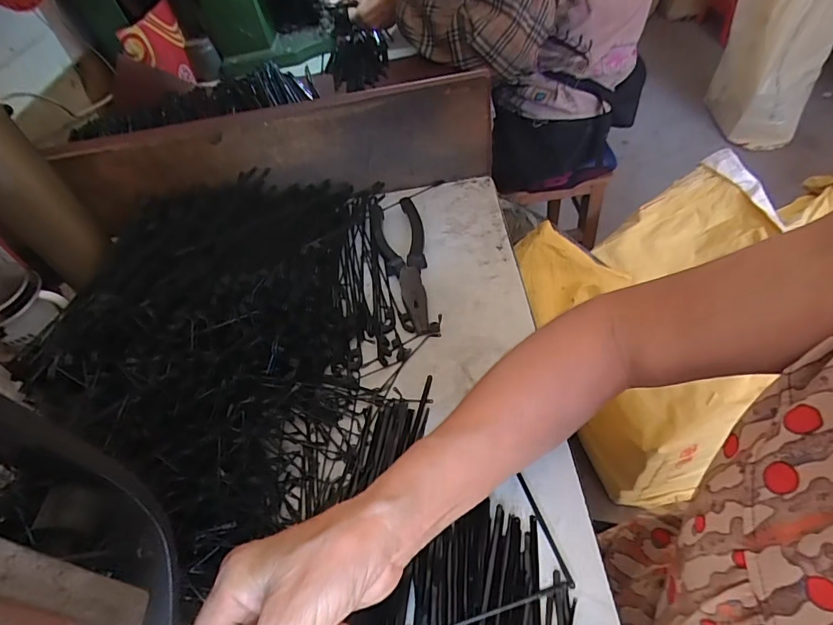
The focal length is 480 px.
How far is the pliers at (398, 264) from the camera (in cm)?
48.3
